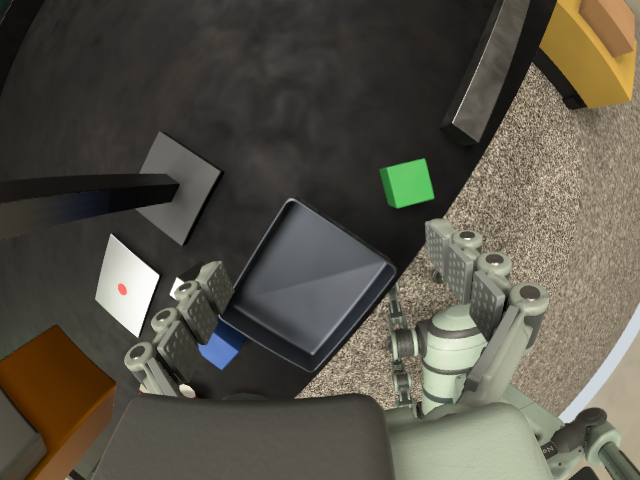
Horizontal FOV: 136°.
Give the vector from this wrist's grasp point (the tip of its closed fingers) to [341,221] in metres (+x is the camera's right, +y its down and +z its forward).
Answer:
(0.030, -0.038, 0.250)

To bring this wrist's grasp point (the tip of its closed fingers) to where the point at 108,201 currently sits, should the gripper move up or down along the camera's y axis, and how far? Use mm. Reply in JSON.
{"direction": "up", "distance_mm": 53}

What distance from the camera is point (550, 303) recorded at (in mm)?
1274

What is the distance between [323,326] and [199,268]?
0.26 m

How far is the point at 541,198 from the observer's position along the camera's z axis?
1.15m

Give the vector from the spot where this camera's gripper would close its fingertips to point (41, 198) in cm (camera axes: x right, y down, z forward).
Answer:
(-23.2, -4.5, -1.4)

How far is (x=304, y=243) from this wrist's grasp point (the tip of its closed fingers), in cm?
25.8

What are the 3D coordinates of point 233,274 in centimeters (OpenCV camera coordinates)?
(-14.2, 5.7, 42.5)

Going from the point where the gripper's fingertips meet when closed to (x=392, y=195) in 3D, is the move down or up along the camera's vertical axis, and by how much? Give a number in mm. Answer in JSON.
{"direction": "up", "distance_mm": 69}

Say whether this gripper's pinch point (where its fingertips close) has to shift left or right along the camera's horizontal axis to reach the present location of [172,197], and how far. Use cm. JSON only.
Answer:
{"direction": "left", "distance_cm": 23.5}

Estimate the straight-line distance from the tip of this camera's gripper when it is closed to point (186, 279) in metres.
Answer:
0.13

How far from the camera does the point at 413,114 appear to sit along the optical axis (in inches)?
14.18

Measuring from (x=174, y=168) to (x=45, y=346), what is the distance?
36.1 cm

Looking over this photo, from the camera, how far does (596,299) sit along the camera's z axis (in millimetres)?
1258

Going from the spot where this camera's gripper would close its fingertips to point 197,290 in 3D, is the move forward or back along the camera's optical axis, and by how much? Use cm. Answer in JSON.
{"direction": "back", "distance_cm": 2.6}

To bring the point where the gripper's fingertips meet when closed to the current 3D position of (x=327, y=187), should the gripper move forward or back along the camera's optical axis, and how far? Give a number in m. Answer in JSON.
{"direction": "forward", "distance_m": 0.240}

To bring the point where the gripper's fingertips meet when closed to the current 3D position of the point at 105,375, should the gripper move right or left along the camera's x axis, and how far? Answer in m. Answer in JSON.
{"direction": "left", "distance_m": 0.099}

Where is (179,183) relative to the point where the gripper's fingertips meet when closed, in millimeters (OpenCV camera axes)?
(-222, -99, 228)

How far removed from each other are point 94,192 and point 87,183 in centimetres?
1.5

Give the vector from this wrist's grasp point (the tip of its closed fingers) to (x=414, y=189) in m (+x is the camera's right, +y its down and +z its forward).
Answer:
(0.120, -0.076, 0.182)
